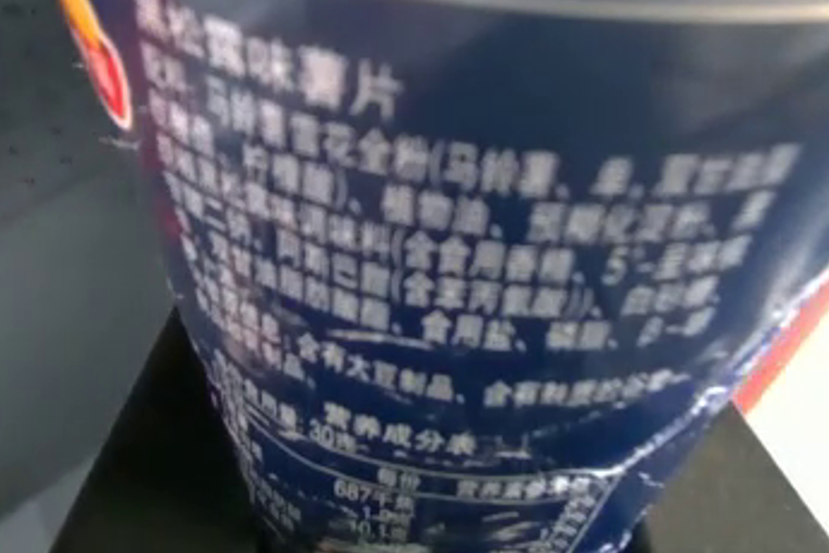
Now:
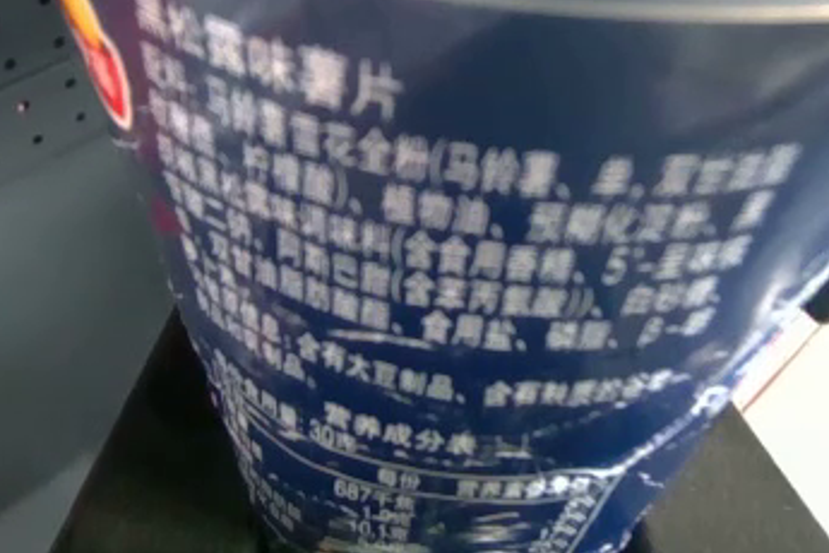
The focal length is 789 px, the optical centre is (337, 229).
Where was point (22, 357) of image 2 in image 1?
[21, 380]
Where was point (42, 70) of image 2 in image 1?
[33, 121]
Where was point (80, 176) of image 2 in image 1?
[71, 215]
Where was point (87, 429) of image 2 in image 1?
[82, 442]
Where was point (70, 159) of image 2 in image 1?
[62, 200]
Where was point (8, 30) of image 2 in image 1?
out of view
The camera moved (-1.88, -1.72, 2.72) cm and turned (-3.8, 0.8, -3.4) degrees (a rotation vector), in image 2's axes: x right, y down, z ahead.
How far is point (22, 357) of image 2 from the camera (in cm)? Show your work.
In image 1: (21, 380)
Lens distortion: small
With the camera's turn undone = (21, 380) rotated by (3.8, -0.8, 3.4) degrees = (4, 308)
Shift in y = 308 − 357 = -49 px
Pixels from centre = 308 − 229 = 79 px
Depth = (focal length × move down − pixels from centre × move ahead) / shift = (789 × (-1.72) − 79 × 2.72) / (-49) = (-1357.08 − 214.88) / (-49) = -1571.96 / (-49) = 32.1 cm
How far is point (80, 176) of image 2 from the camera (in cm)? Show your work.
In image 1: (71, 215)
Lens distortion: small
With the camera's turn undone = (71, 215) rotated by (3.8, -0.8, 3.4) degrees = (60, 146)
Shift in y = 146 − 176 = -30 px
Pixels from centre = 146 − 229 = -83 px
Depth = (focal length × move down − pixels from centre × move ahead) / shift = (789 × (-1.72) − (-83) × 2.72) / (-30) = (-1357.08 − (-225.76)) / (-30) = -1131.32 / (-30) = 37.7 cm
